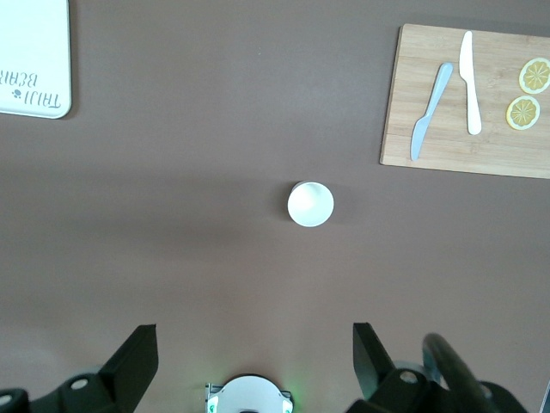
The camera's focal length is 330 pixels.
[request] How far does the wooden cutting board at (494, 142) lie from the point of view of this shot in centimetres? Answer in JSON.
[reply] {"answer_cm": 60.9}
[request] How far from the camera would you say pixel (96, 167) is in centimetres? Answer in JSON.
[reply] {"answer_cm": 61.3}
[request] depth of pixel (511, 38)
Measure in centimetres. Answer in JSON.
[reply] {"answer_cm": 57.0}
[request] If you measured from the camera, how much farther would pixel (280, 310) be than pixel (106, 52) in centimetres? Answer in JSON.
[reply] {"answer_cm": 11.8}
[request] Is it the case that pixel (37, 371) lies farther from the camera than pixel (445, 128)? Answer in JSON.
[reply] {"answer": true}
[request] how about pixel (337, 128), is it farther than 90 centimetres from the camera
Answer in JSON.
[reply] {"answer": false}
